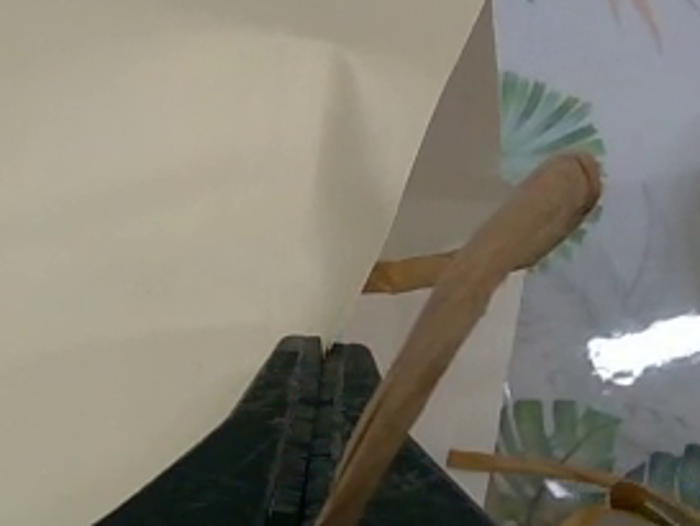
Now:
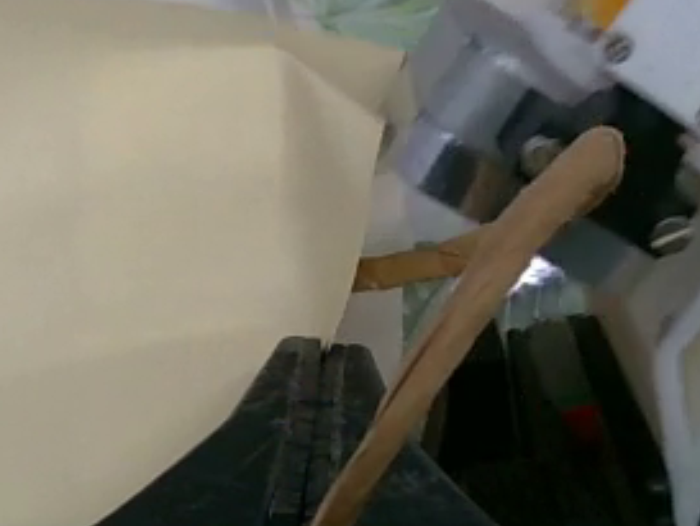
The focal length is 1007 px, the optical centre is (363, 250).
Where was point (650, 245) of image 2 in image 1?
out of view
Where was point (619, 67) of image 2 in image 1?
moved
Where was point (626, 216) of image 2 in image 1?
moved
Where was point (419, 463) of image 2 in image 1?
on the gripper
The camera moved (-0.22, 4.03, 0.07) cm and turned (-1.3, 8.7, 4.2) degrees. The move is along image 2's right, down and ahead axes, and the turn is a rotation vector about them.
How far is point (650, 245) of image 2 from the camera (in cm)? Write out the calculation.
Match in image 1: out of view, so can't triangulate
Estimated depth ~ 14.0 cm
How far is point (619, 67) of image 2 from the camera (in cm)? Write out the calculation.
Match in image 1: it moved, so can't triangulate
Estimated depth ~ 13.4 cm
